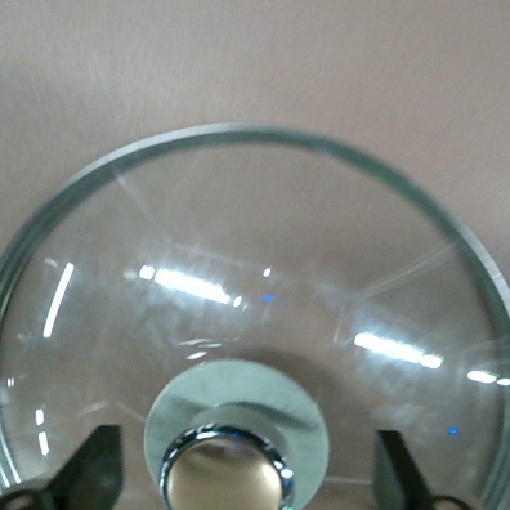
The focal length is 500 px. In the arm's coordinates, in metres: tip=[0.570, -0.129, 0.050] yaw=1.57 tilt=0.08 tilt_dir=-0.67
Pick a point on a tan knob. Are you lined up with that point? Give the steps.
Tan knob: at (228, 481)
Spot straight below the gripper: (248, 462)
Gap right in the picture ≈ -0.005 m
Gap up in the picture ≈ -0.001 m
Picture right, in the arm's axes = (cos(yaw), sin(yaw)) = (cos(1.57), sin(1.57)) = (0.001, 1.000)
Picture up, in the arm's axes = (-sin(yaw), cos(yaw)) = (-1.000, 0.001)
Move = gap right × picture right + gap up × picture up = -0.005 × (0.001, 1.000) + (-0.001) × (-1.000, 0.001) = (0.001, -0.005) m
Target = tip + move = (0.570, -0.129) + (0.001, -0.005) = (0.571, -0.134) m
Distance to move = √(0.001² + (-0.005)²) = 0.005 m
Lined up (within 0.02 m)? 0.005 < 0.02, so yes
